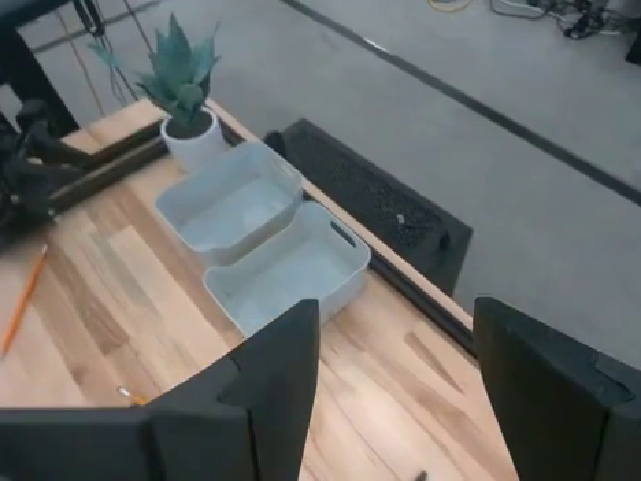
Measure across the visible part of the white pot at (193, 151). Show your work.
Real span ≈ 9.3 cm
Edges: (169, 150), (219, 125)
Span in the image = √((219 - 169)² + (150 - 125)²) = 56 px
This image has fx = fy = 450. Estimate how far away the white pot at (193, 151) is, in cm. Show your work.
Distance from the camera = focal length · real span / span in the image = 450 · 9.3 / 56 = 74.7 cm
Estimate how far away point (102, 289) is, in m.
0.656
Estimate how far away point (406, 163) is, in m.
2.014
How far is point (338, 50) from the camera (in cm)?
258.1
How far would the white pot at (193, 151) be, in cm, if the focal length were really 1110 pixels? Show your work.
Distance from the camera = focal length · real span / span in the image = 1110 · 9.3 / 56 = 184.3 cm
